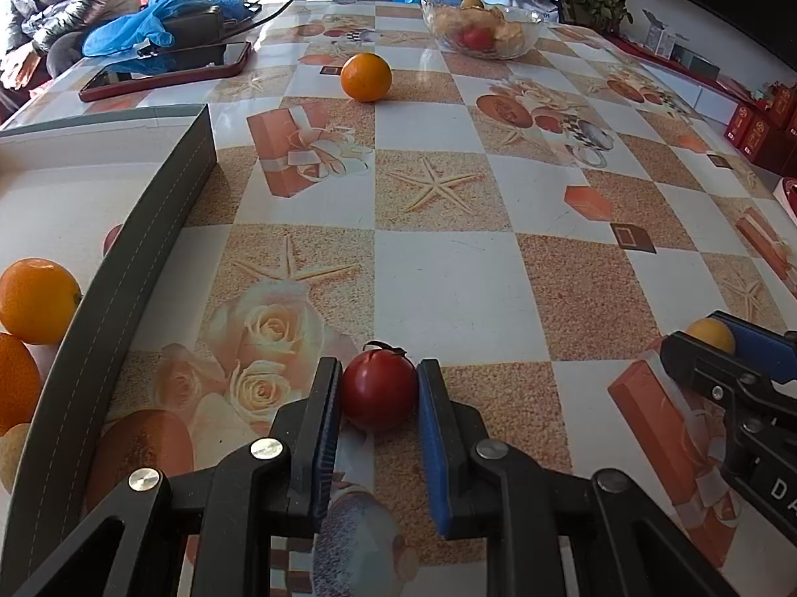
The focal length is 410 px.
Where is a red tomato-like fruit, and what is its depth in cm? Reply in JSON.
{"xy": [380, 382], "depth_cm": 10.6}
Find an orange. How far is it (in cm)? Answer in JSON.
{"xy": [39, 295], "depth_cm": 10.6}
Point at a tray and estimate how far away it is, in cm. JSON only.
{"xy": [46, 188], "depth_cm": 18.5}
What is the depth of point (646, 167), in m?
0.235
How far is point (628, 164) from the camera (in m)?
0.233
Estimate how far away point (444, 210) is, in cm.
18.5
